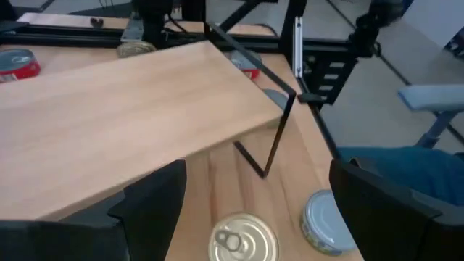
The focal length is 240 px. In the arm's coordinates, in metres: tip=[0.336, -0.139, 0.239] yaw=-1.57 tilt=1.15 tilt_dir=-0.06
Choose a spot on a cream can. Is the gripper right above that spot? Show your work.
Cream can: at (243, 235)
Spot straight below the gripper: (230, 250)
Error right in the picture ≈ 0.026 m
Error up in the picture ≈ 0.052 m
Picture right, in the arm's axes = (cos(yaw), sin(yaw)) = (cos(-1.57), sin(-1.57)) = (0.001, -1.000)
Picture up, in the arm's axes = (-sin(yaw), cos(yaw)) = (1.000, 0.001)
Move = error right × picture right + error up × picture up = 0.026 × (0.001, -1.000) + 0.052 × (1.000, 0.001) = (0.052, -0.026) m
New position = tip + move = (0.336, -0.139) + (0.052, -0.026) = (0.388, -0.165) m
Distance to move = √(0.052² + (-0.026)²) = 0.058 m
Lined up (within 0.02 m)? 0.058 ≥ 0.02, so no
